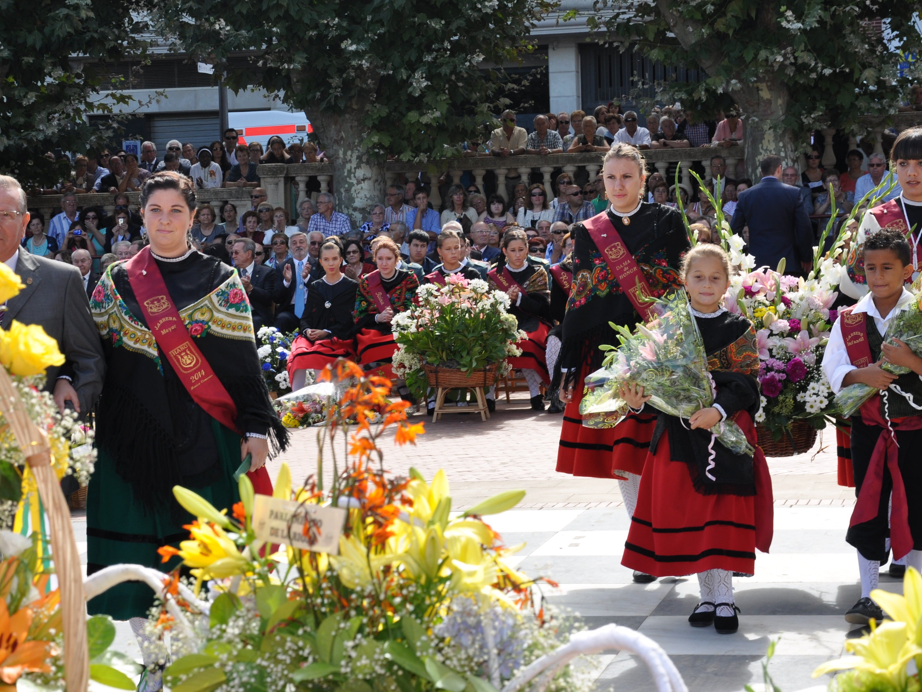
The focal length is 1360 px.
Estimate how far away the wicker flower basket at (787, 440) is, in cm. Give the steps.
Edges: (757, 443), (816, 434)
Real span ≈ 25.8 cm
Span in pixels = √((816 − 757)² + (443 − 434)²) = 60 px
Depth = focal length × real span / span in pixels = 1360 × 25.8 / 60 = 584.8 cm
